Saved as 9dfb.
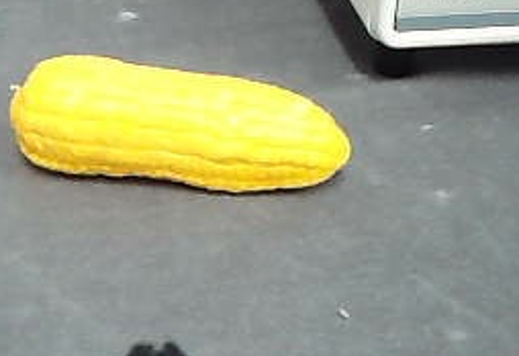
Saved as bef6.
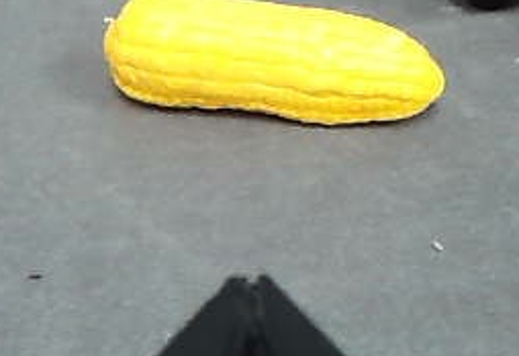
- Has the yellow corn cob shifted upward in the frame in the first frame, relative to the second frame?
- no
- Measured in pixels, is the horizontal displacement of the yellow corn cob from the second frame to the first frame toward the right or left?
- left
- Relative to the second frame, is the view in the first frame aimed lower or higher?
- higher
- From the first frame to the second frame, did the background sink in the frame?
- no
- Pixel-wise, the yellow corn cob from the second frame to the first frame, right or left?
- left
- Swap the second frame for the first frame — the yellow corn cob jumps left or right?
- left
